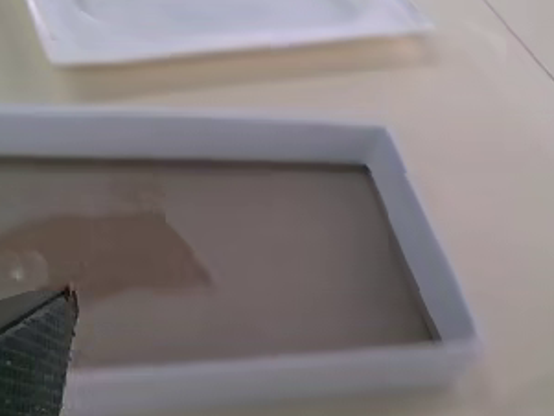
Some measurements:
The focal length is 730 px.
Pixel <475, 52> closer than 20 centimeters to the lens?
no
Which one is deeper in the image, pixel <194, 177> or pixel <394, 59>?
pixel <394, 59>
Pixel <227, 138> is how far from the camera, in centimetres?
24.4
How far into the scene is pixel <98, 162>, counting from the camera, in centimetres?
23.4
